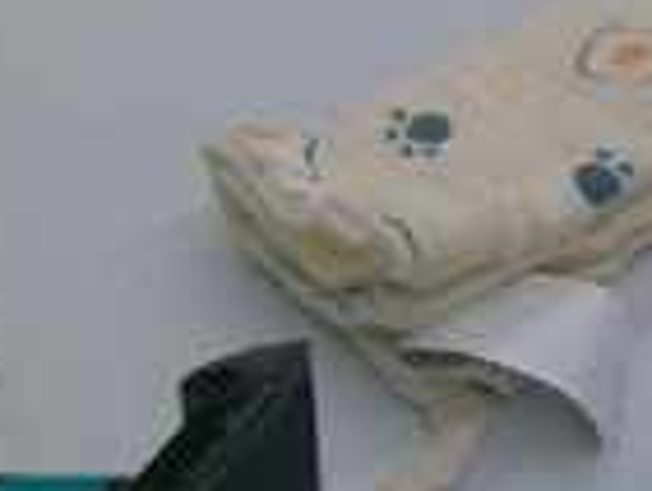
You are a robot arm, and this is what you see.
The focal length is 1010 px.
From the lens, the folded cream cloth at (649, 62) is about 9.0 in away.
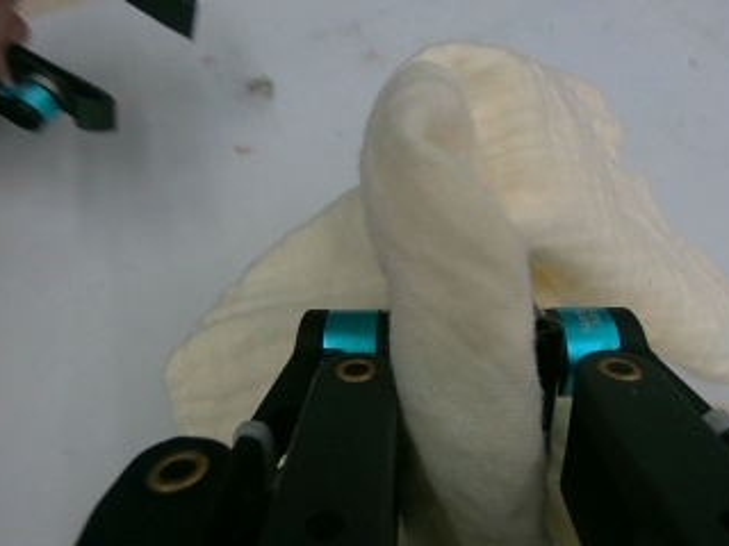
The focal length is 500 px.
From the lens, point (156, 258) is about 9.6 in away.
